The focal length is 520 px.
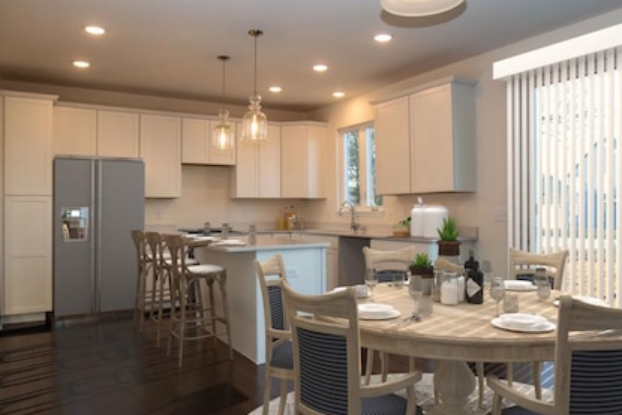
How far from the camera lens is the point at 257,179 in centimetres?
721

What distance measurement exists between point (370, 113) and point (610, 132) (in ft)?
10.0

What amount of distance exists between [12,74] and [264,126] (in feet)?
10.9

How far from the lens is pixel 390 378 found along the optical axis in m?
3.46

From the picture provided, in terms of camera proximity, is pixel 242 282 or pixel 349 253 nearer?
pixel 242 282

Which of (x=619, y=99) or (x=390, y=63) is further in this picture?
(x=390, y=63)

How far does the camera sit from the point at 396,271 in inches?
144

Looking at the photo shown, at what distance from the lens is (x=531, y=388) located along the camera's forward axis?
3.34m

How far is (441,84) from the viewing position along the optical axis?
201 inches

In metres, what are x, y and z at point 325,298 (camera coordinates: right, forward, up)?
(0.05, 1.83, -0.32)

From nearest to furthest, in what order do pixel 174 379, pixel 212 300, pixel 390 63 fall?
pixel 174 379, pixel 212 300, pixel 390 63

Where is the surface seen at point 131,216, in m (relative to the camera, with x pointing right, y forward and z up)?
(-2.03, 5.96, -0.11)

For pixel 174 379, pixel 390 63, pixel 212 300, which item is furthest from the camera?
pixel 390 63

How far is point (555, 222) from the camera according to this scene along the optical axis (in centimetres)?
439

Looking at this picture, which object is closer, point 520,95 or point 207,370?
point 207,370

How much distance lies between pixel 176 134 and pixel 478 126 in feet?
12.1

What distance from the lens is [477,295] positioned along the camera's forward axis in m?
2.53

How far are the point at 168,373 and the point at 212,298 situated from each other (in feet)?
2.77

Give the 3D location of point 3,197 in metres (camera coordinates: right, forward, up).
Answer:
(-3.13, 5.41, 0.10)

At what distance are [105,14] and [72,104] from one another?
2323 mm

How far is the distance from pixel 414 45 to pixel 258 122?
5.48 feet

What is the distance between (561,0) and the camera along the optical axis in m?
3.86

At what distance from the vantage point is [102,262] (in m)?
5.78
